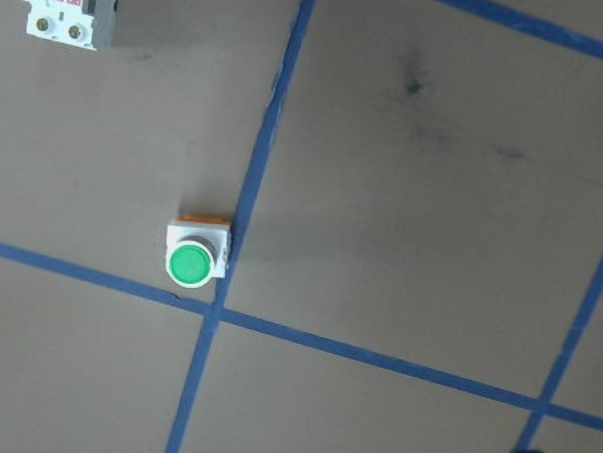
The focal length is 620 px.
Operator: The button located at x=192, y=257 to the surface at x=124, y=117, how far? [cm]
Robot: approx. 10.6 cm
Operator: What's the depth to the button located at x=192, y=257? [cm]
Robot: approx. 34.3 cm
Operator: From the camera's point of view, is the surface at x=427, y=267 more than 69 cm away? Reply YES or NO.
Robot: NO
